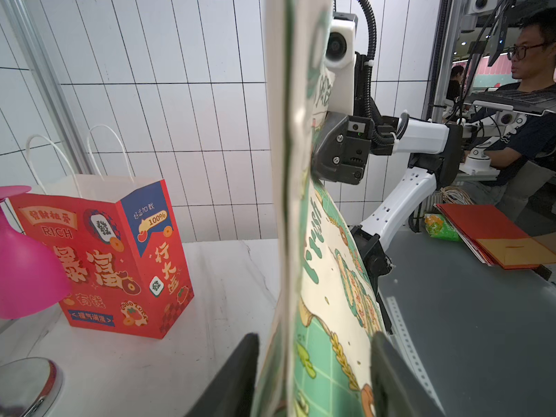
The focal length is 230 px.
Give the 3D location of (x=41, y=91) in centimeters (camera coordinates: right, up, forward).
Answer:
(-56.7, 26.6, 64.7)

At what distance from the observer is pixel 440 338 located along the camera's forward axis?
15.98 inches

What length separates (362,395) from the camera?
84 millimetres

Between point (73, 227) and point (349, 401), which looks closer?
point (349, 401)

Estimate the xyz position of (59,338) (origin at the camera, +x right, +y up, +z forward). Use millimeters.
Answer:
(-414, -234, 505)

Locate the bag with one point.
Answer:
[329, 253]

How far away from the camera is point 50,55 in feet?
2.101

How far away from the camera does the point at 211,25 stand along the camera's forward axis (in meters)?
0.582

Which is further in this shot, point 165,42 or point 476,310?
point 165,42

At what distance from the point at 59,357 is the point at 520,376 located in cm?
79.2

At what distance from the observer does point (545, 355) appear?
1.164ft

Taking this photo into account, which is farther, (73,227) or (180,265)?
(180,265)

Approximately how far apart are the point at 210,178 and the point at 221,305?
362 mm

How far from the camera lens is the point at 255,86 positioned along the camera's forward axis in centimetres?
62.6

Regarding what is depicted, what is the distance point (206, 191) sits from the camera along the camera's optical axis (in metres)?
0.757

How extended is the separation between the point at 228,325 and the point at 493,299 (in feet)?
1.884

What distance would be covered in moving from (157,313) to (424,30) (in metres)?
0.836

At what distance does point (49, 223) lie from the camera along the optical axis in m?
0.425
